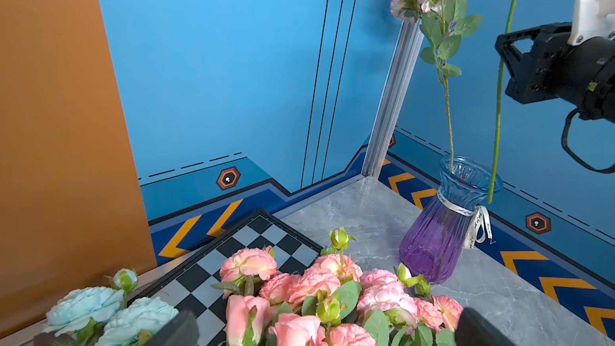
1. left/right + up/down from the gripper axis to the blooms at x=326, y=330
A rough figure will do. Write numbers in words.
two millimetres left, one hundred eighty-eight millimetres down
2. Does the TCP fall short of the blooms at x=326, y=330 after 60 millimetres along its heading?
yes
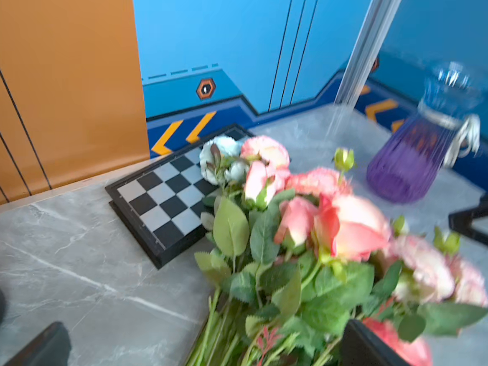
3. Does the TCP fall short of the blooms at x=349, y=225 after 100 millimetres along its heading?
yes
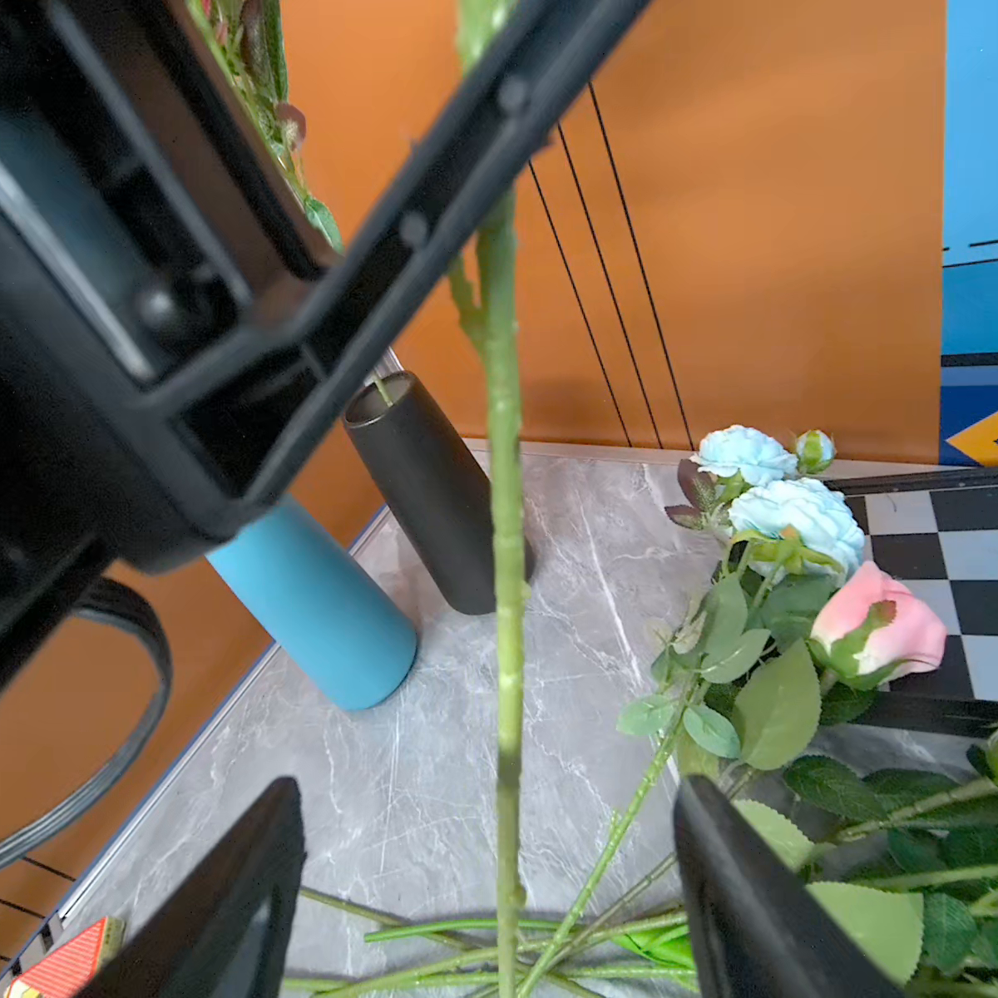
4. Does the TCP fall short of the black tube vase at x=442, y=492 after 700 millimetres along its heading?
no
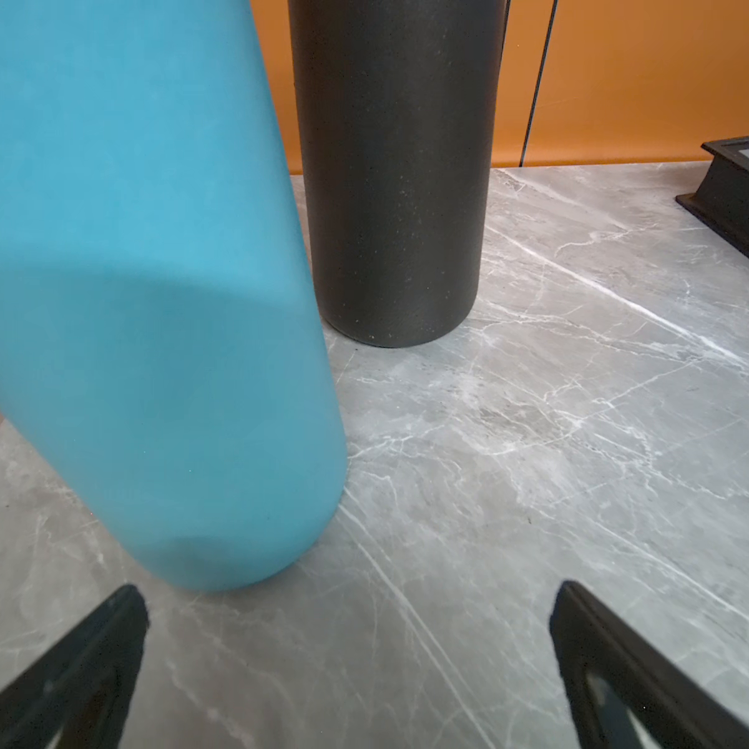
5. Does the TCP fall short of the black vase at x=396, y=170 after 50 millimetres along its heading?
yes
